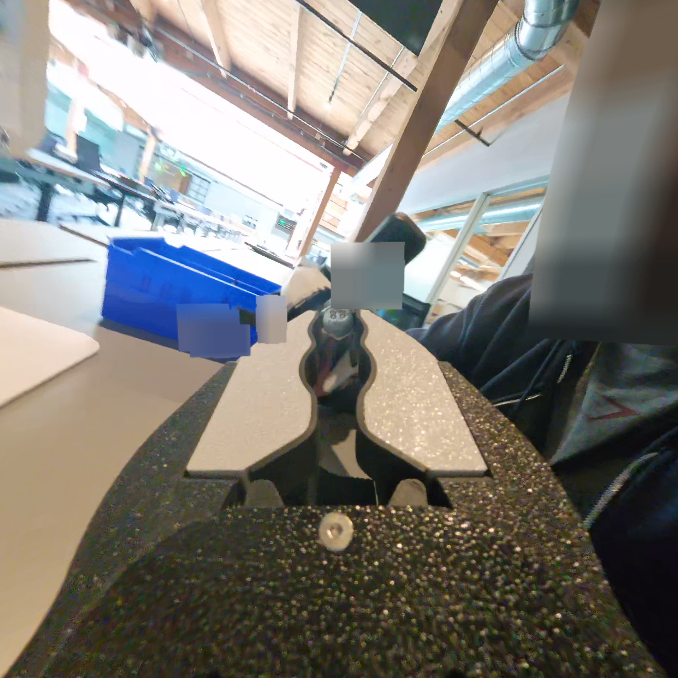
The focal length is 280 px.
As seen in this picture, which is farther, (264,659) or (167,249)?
(167,249)

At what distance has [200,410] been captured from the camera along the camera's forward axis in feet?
0.249

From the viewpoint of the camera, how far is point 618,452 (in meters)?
0.257

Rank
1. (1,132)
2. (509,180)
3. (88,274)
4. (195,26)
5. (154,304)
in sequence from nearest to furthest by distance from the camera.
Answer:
1. (1,132)
2. (154,304)
3. (88,274)
4. (509,180)
5. (195,26)

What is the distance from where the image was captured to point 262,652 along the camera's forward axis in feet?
0.122

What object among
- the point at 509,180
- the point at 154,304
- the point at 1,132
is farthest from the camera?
the point at 509,180

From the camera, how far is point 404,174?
1825mm

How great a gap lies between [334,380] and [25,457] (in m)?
0.194

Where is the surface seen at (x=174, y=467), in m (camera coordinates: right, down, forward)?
(-0.036, 0.028, 0.062)

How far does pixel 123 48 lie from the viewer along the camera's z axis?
4390 millimetres

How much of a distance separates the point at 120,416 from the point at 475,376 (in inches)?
16.69

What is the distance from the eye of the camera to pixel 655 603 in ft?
0.632

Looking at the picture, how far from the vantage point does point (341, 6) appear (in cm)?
303.8

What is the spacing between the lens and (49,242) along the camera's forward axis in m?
0.533

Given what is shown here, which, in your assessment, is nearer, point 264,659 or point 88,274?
point 264,659

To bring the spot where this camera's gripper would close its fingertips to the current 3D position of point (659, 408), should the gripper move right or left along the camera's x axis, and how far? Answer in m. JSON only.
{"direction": "right", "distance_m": 0.274}

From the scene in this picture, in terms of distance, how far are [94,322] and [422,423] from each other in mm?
419

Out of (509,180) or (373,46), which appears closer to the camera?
(509,180)

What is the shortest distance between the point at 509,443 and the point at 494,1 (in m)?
2.680

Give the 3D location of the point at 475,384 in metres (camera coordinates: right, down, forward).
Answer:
(0.200, 0.067, 0.419)

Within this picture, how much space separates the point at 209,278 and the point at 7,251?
32.1 cm

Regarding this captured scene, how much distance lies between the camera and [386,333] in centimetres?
10.8

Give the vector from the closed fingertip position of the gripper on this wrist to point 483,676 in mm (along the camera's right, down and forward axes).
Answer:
(19, 54, -107)

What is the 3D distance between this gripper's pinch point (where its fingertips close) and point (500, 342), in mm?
340

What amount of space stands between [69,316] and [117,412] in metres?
0.187

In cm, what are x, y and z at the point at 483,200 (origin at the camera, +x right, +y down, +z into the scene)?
(159.1, -152.9, 313.8)

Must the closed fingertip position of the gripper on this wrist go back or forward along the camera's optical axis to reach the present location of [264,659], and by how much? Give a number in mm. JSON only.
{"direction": "back", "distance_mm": 106}
